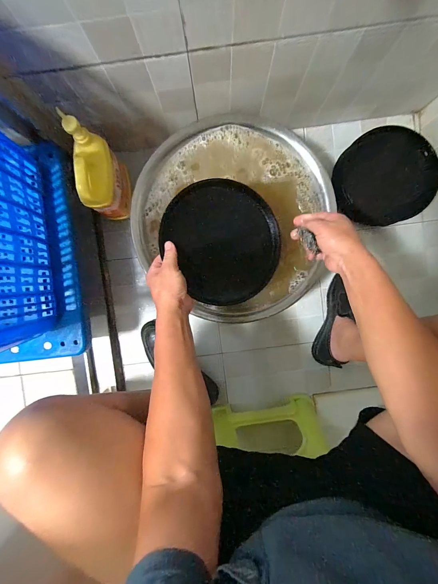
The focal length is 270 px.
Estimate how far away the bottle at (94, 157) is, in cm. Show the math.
Edge pixels: (56, 108), (128, 217)
Real size: about 29.5 cm
Size in the image = sqrt((128 - 56)^2 + (217 - 108)^2) = 131 px
Depth = focal length * real size / size in the image = 270 * 29.5 / 131 = 60.8 cm
